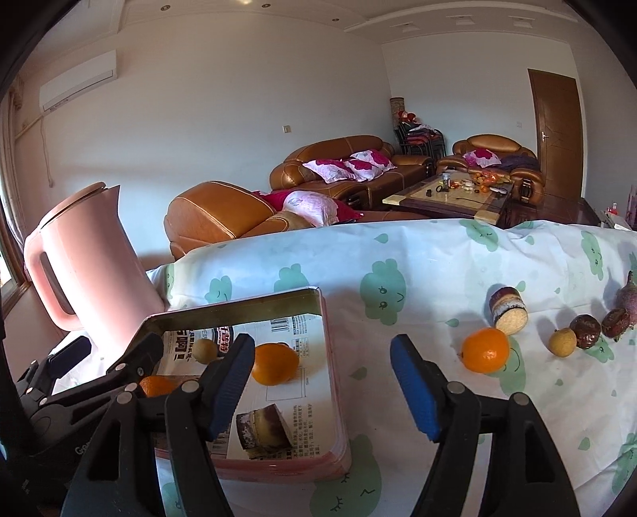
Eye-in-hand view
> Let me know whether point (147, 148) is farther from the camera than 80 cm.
Yes.
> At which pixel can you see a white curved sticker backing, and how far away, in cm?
No white curved sticker backing visible.
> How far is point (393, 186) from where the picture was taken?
About 235.5 cm.
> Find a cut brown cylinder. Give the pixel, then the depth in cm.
(509, 306), 16.1 cm
